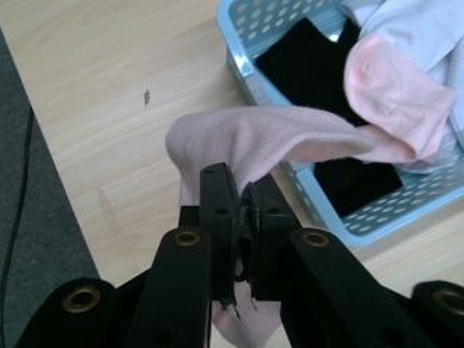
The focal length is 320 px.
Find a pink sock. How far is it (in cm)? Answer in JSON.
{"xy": [399, 99], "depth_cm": 27.0}
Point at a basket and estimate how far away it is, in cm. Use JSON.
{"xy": [255, 21], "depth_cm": 28.4}
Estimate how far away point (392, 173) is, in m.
0.29
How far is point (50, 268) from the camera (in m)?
0.95
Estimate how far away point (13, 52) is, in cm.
33.5
